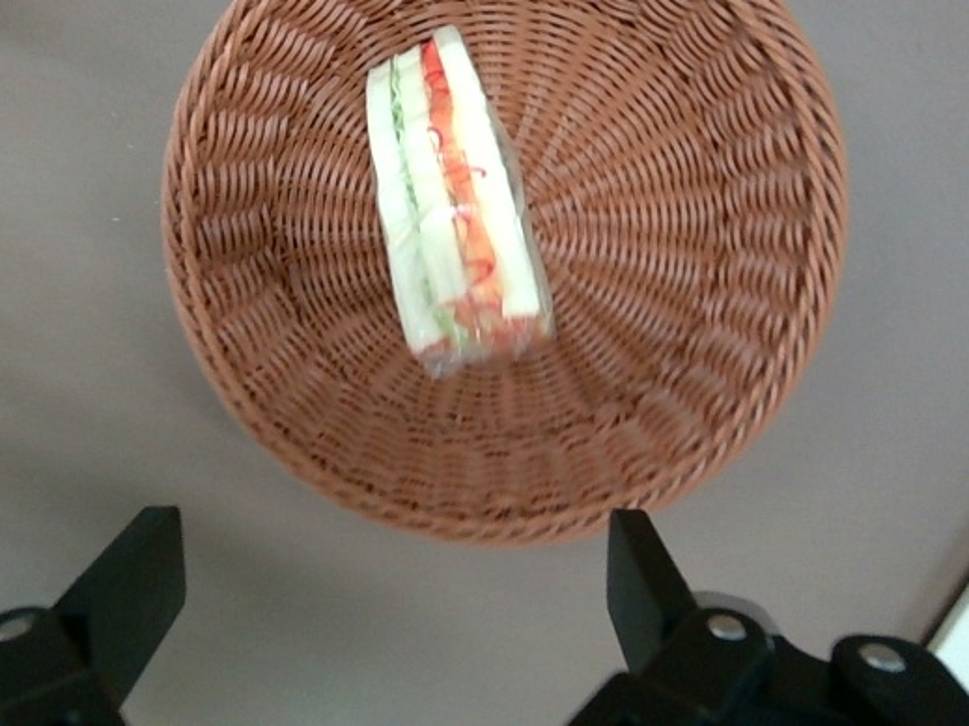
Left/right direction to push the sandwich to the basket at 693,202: right.
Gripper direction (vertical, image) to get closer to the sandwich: up.
